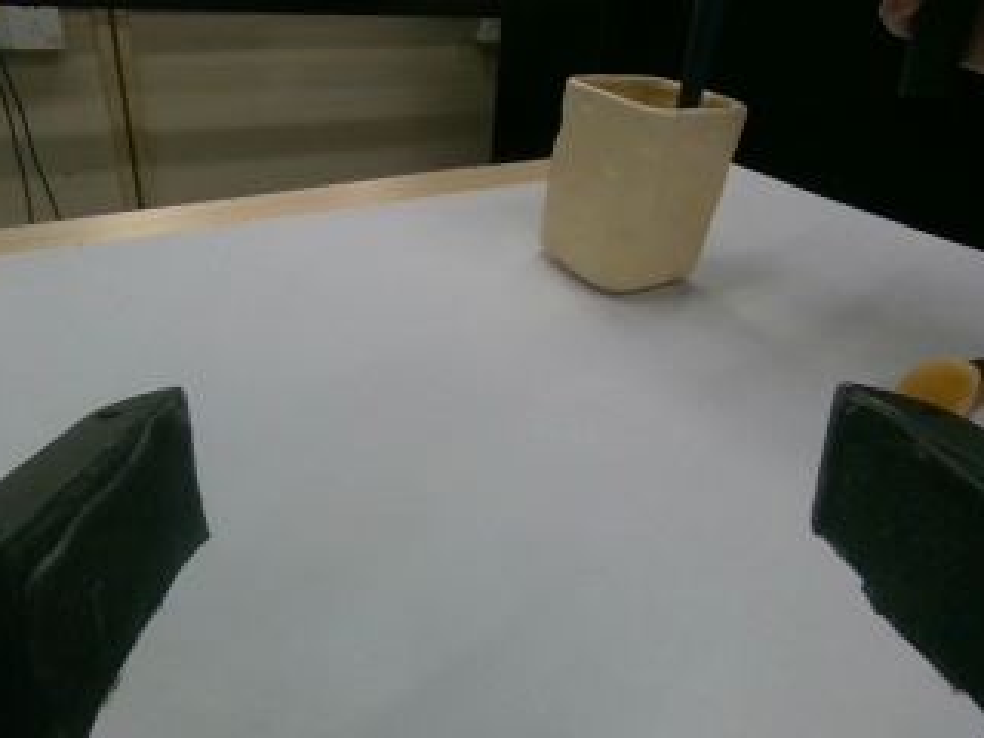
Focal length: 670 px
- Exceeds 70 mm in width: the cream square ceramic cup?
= yes
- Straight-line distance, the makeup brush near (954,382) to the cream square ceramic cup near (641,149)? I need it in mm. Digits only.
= 188
